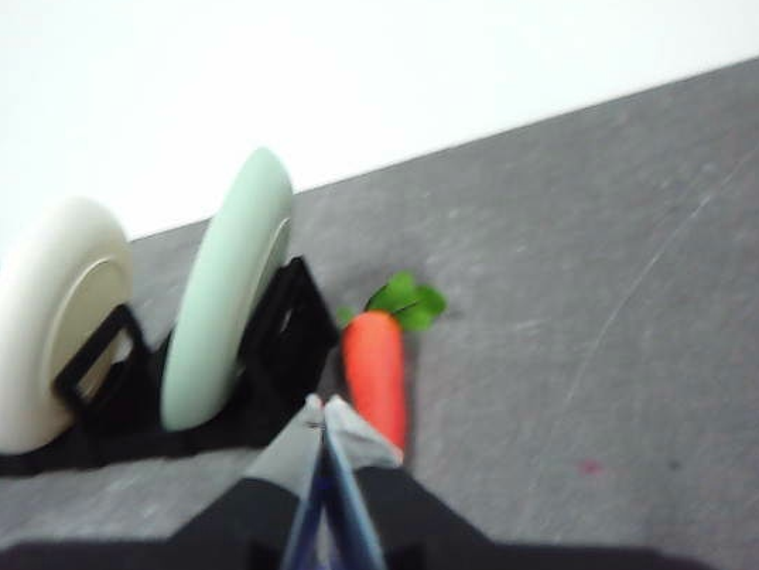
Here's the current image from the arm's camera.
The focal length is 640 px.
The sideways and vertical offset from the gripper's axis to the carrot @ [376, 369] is 0.03 meters right and 0.12 meters down.
